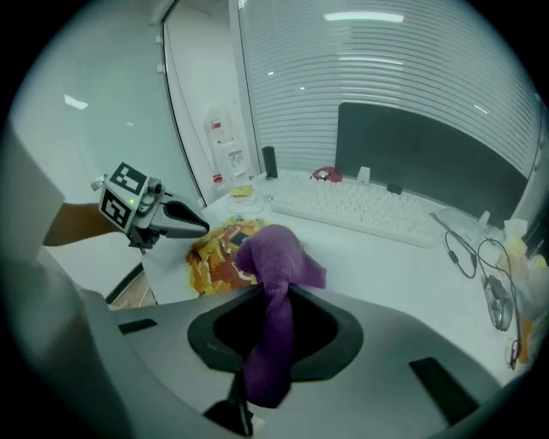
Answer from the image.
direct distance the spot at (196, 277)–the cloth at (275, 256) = 17.0 cm
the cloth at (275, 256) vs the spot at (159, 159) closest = The cloth at (275, 256)
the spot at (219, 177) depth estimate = 151.5 cm
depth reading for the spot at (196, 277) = 19.1 cm
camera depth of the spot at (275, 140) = 52.4 cm
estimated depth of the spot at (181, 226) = 19.6 cm
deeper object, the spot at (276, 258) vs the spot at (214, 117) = The spot at (214, 117)
